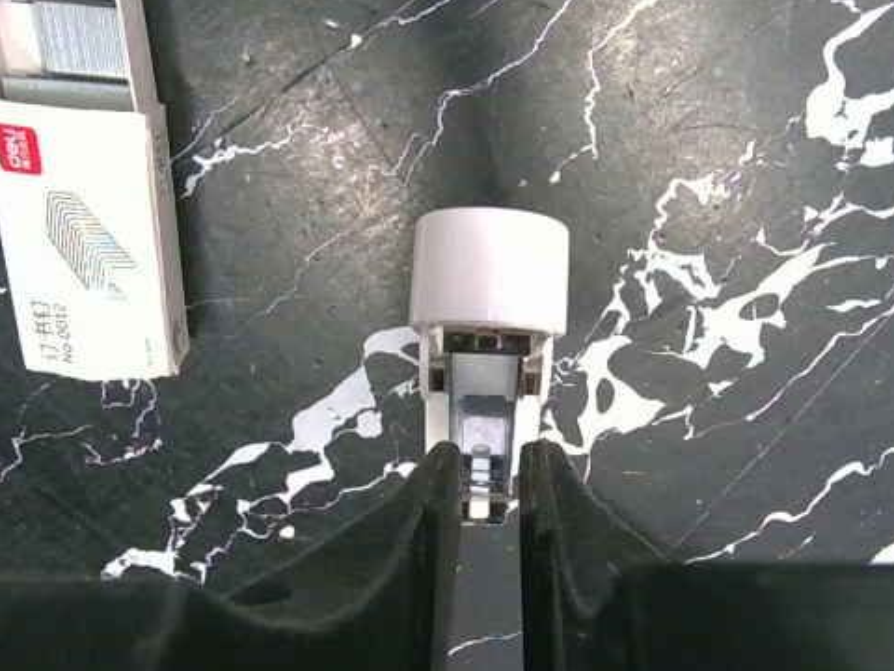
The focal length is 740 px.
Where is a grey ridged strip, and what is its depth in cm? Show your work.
Position in the image: (79, 38)
Opposite edges: (38, 37), (123, 42)
Size in the image = √((123 − 38)² + (42 − 37)²) = 85 px
Real size ≈ 1.6 cm
Distance = focal length × real size / size in the image = 740 × 1.6 / 85 = 13.9 cm
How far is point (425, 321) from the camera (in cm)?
9.8
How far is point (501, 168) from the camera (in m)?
0.155
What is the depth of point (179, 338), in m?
0.159
